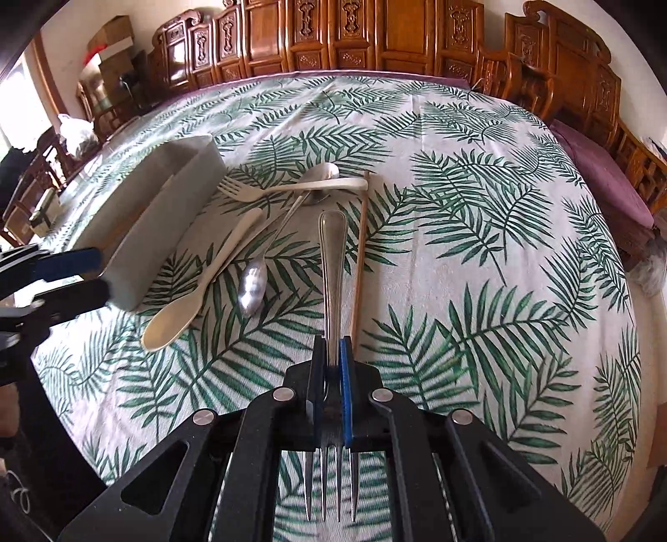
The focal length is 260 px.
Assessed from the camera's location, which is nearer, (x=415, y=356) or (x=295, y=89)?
(x=415, y=356)

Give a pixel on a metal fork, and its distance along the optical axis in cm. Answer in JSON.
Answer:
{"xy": [332, 250], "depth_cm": 15.5}

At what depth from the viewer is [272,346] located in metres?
0.164

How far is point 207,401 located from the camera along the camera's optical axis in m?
0.146

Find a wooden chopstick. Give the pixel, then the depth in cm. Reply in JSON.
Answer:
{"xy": [361, 250], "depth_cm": 19.1}

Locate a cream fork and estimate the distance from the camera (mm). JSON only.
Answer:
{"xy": [312, 185], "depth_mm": 220}

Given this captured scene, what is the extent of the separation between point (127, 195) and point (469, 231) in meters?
0.386

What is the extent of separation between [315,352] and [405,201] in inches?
6.74

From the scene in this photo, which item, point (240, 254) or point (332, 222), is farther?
point (240, 254)

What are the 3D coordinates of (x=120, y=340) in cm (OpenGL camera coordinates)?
(-19.5, -5.4, -17.3)

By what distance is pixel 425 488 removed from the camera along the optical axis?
0.041m

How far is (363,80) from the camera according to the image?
44.0cm

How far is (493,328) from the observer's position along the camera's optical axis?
0.154m

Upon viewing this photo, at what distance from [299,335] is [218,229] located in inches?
5.37

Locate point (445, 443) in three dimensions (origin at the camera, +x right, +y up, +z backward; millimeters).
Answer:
(35, -50, -62)

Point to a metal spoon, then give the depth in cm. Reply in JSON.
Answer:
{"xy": [254, 288], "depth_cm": 17.3}

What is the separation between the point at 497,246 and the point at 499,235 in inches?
0.55

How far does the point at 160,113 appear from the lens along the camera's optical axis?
0.570 meters

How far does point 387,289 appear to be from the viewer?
178 millimetres

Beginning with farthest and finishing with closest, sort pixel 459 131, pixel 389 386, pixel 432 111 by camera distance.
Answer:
1. pixel 432 111
2. pixel 459 131
3. pixel 389 386

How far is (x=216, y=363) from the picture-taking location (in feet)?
0.523
